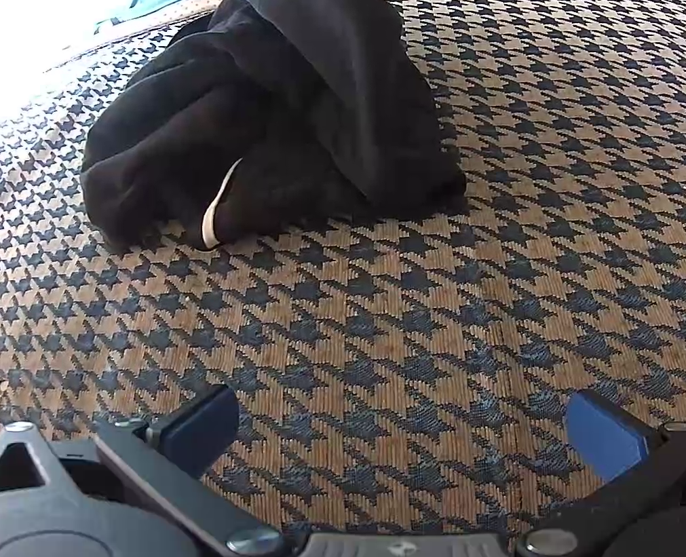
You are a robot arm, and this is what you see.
Query: Range to the point at (65, 506)? Roughly is fine.
Result: 6 cm
Query: Along the viewing direction, how far away is the point at (354, 265)? Roughly is fine.
Result: 23 cm
Query: What depth would a depth sensor at the camera report for the point at (315, 114)? Roughly is fine.
Result: 25 cm
Query: Can you tell how far the point at (346, 260) is from the camera? Roughly is fine.
Result: 23 cm
